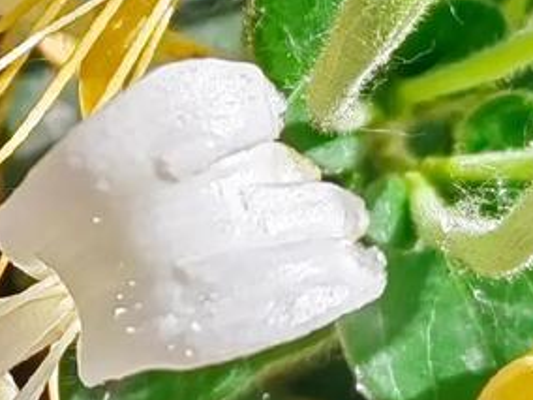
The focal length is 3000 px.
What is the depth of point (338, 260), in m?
0.120
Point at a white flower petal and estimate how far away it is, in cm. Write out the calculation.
Position in the image: (190, 228)
Edge pixels: (6, 201), (381, 258)
Apparent size = √((381 - 6)² + (258 - 201)²) = 379 px
Actual size ≈ 1.5 cm
Distance = focal length × actual size / apparent size = 3000 × 1.5 / 379 = 11.9 cm
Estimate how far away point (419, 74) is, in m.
0.140
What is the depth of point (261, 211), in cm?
12.0
